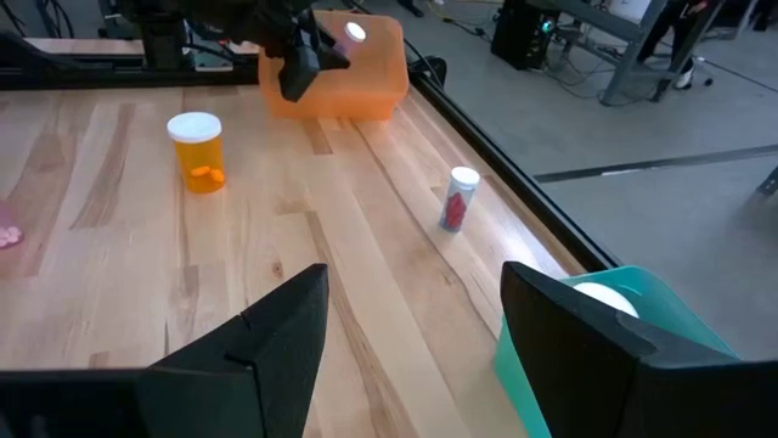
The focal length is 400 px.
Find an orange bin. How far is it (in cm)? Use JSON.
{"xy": [358, 91], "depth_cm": 50.0}
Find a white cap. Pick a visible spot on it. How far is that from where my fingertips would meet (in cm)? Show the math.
Where the fingertips would meet: pixel (424, 282), depth ≈ 10.9 cm
White cap: pixel (192, 127), depth ≈ 35.5 cm
Ahead = object depth - fingertip depth = 35.5 - 10.9 = 24.6 cm
Right of the fingertips ≈ -18.5 cm
Down from the fingertips ≈ -9.8 cm
Distance = √(ahead² + right² + down²) = √(24.6² + (-18.5)² + (-9.8)²) = 32.3 cm
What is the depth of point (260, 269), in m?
0.32
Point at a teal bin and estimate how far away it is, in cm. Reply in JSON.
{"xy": [663, 310], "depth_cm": 27.5}
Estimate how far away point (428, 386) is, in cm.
26.6
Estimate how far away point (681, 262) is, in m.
1.70
